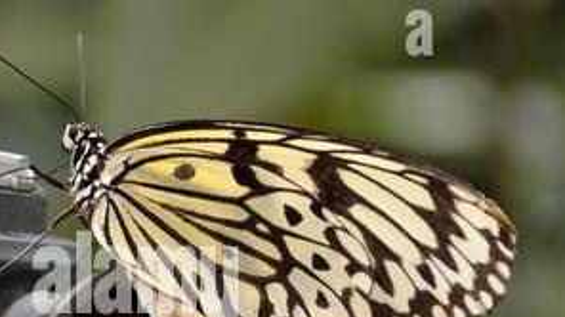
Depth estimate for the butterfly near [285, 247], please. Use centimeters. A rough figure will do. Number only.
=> 42
